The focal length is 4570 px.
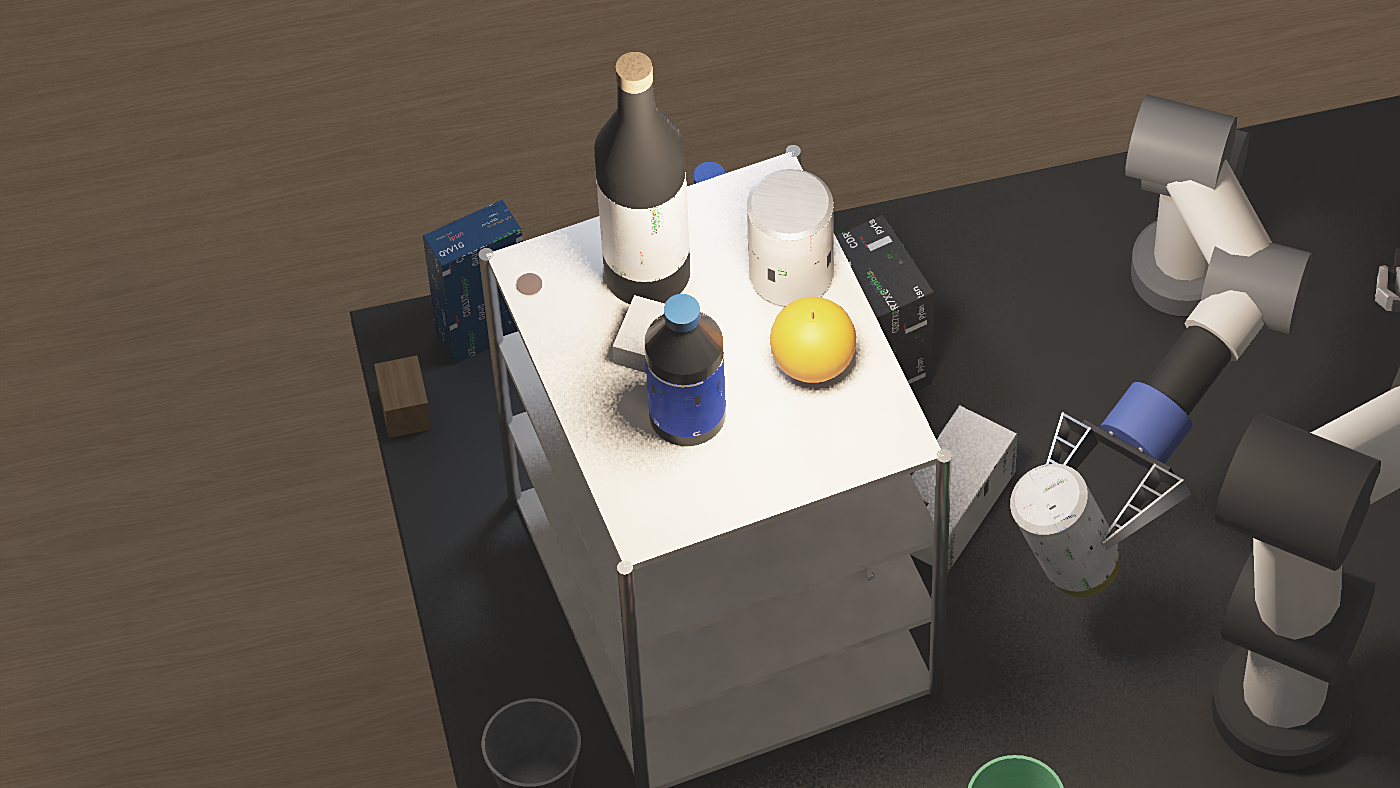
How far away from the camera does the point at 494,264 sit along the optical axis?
4.005m

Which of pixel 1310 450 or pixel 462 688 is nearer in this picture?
pixel 1310 450

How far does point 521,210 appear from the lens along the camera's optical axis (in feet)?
18.687

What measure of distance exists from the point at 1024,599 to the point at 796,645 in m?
0.289

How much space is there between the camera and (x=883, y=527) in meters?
4.010

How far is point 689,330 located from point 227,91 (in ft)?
7.003

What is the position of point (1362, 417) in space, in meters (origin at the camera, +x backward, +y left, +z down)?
(-3.814, -0.553, 0.020)

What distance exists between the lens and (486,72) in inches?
228.79

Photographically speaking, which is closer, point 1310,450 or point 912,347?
point 1310,450

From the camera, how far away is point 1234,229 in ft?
13.583

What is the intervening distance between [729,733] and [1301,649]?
0.544 m

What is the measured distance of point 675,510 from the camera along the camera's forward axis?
3.866 meters

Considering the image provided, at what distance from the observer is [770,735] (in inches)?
165.81

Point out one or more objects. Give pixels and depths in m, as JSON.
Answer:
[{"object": "can", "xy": [790, 236], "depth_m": 3.882}, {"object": "bottle", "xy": [685, 373], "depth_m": 3.803}]

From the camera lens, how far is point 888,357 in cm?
394.3

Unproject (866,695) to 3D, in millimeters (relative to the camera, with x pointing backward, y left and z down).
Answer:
(-4231, -154, 279)

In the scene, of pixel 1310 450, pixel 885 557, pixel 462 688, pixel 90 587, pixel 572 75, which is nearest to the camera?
pixel 1310 450

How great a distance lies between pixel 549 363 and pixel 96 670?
1.567 meters
